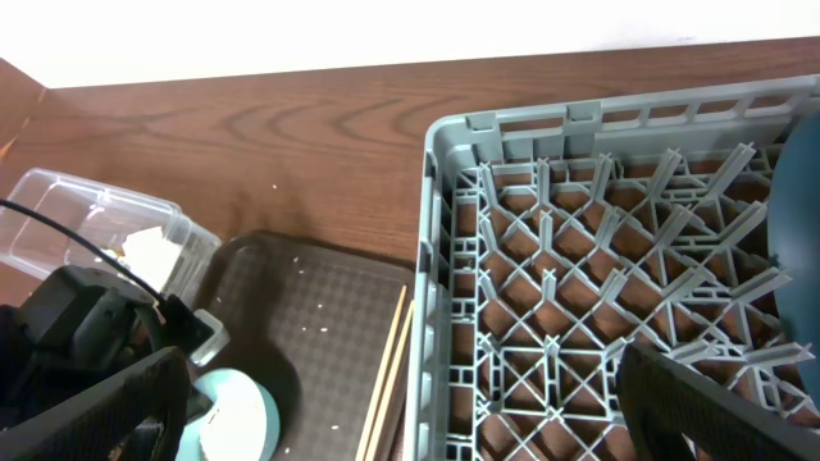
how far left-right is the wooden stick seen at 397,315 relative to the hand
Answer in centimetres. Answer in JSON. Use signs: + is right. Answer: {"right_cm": -1.1}
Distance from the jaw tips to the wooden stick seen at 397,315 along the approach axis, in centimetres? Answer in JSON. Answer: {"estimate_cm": 30.0}
